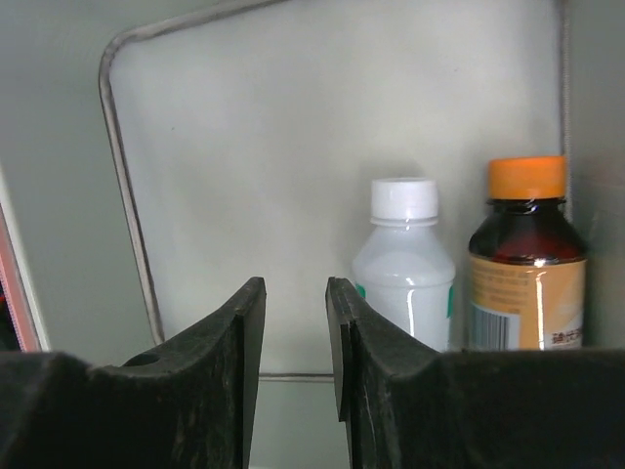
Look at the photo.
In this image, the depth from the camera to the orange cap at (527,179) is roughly 147 millimeters.
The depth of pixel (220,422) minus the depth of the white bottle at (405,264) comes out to -81 millimeters.
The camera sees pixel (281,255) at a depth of 223 millimeters.
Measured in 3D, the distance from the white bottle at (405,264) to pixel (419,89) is 89 millimeters.
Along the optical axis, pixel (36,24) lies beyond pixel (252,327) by 63 millimeters.
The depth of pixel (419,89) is 187 millimeters.
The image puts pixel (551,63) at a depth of 172 millimeters.
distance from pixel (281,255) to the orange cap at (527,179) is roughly 131 millimeters
